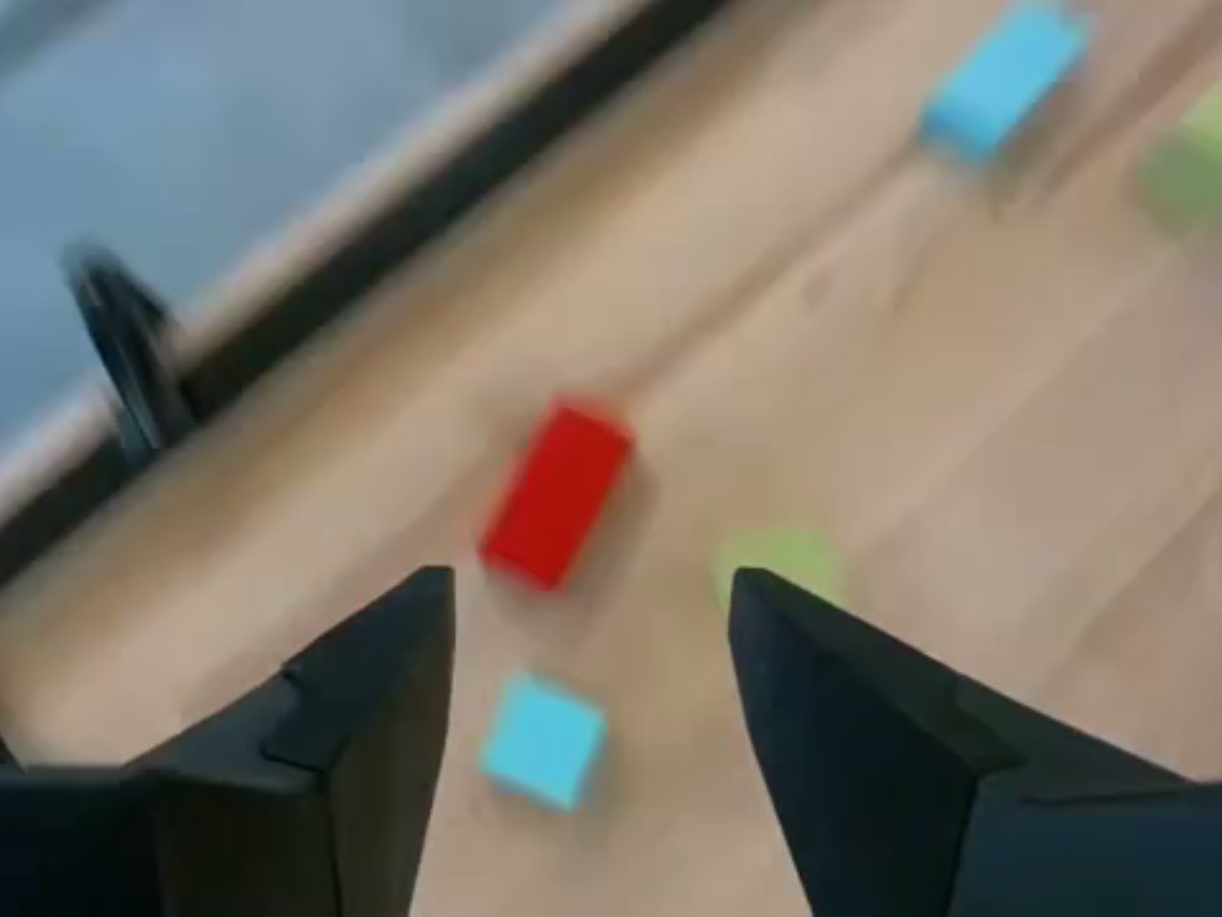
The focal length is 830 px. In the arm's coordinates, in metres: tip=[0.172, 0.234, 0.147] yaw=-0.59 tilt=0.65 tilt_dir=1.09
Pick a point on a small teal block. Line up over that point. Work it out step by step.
Small teal block: at (546, 739)
Where the gripper would land: (611, 670)
Gap right in the image ~ -0.020 m
Gap up in the image ~ -0.021 m
Image right, in the arm's axes = (cos(yaw), sin(yaw)) = (cos(-0.59), sin(-0.59)) = (0.831, -0.556)
Image up, in the arm's axes = (-sin(yaw), cos(yaw)) = (0.556, 0.831)
Move = gap right * image right + gap up * image up = -0.020 * (0.831, -0.556) + (-0.021) * (0.556, 0.831) = (-0.028, -0.006) m
Target = tip + move = (0.172, 0.234) + (-0.028, -0.006) = (0.144, 0.228) m
Length of the move = sqrt((-0.028)**2 + (-0.006)**2) = 0.029 m
Lined up already (within 0.02 m)? 0.029 >= 0.02, so no
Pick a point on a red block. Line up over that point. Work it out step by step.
Red block: at (558, 497)
Where the gripper would land: (611, 670)
Gap right in the image ~ -0.015 m
Gap up in the image ~ 0.053 m
Image right, in the arm's axes = (cos(yaw), sin(yaw)) = (cos(-0.59), sin(-0.59)) = (0.831, -0.556)
Image up, in the arm's axes = (-sin(yaw), cos(yaw)) = (0.556, 0.831)
Move = gap right * image right + gap up * image up = -0.015 * (0.831, -0.556) + 0.053 * (0.556, 0.831) = (0.017, 0.052) m
Target = tip + move = (0.172, 0.234) + (0.017, 0.052) = (0.189, 0.286) m
Length of the move = sqrt(0.017**2 + 0.052**2) = 0.055 m
Lined up already (within 0.02 m)? 0.055 >= 0.02, so no
